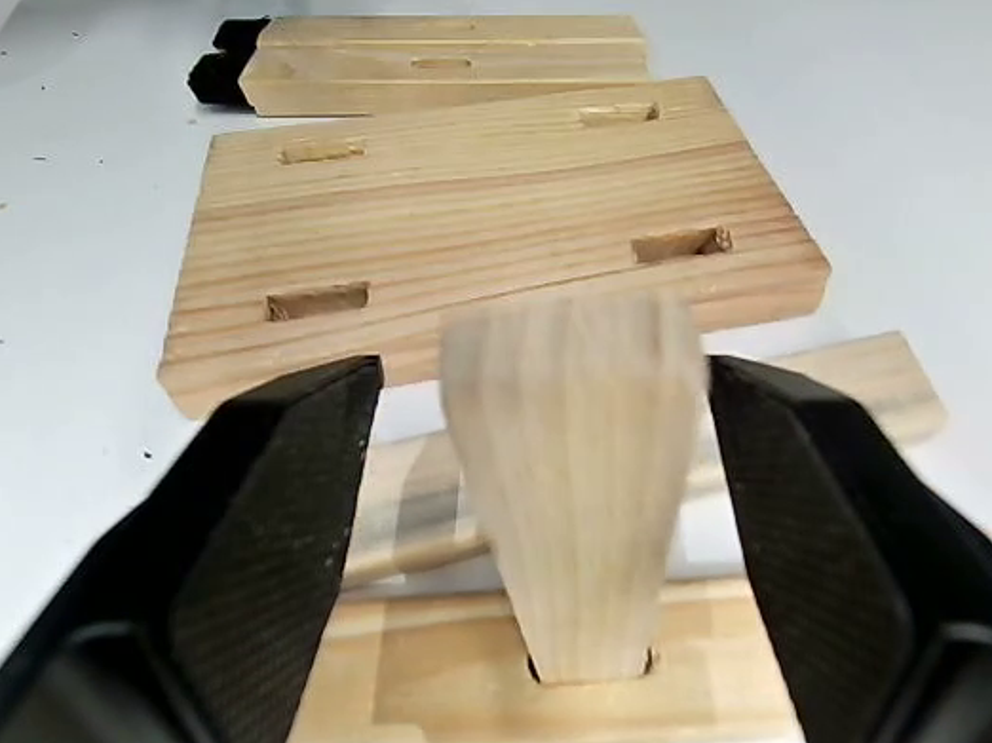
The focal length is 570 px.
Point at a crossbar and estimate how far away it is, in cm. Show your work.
Pixel: (574, 457)
Endpoints: (466, 490), (685, 486)
Apparent span = √((685 − 466)² + (490 − 486)²) = 219 px
Actual span ≈ 3.4 cm
Distance from the camera = focal length × actual span ÷ apparent span = 570 × 3.4 ÷ 219 = 8.8 cm
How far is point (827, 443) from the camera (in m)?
0.069
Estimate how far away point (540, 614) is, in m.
0.114
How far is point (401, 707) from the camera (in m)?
0.135
